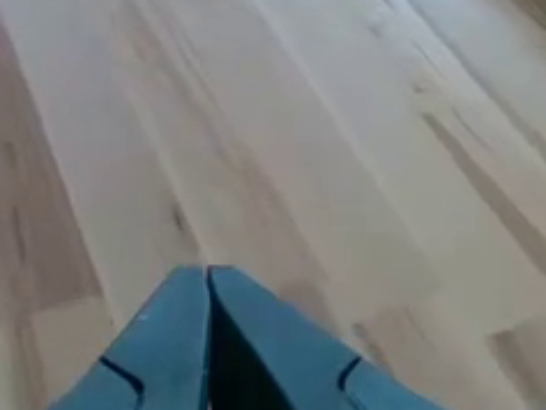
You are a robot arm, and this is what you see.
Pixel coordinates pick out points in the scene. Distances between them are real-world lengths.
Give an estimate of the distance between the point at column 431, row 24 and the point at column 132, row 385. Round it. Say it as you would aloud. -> forty centimetres
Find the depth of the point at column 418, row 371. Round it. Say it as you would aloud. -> thirty centimetres
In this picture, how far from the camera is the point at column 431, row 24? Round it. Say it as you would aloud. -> forty-three centimetres
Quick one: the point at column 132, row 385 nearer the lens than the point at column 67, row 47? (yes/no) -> yes
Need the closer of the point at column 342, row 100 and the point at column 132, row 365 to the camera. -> the point at column 132, row 365
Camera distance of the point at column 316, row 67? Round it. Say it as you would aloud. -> thirty-nine centimetres
